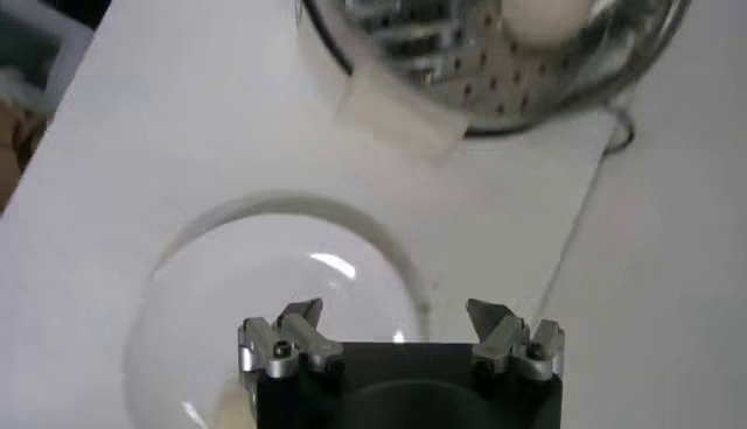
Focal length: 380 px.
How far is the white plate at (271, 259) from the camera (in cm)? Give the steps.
Physical size ≈ 28.9 cm
Edges: (125, 361), (383, 256)
Apparent size = sqrt((383 - 125)^2 + (361 - 256)^2) = 279 px
Depth = focal length * physical size / apparent size = 380 * 28.9 / 279 = 39.4 cm
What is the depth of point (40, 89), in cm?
82.0
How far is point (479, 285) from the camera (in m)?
0.49
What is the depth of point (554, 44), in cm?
31.6
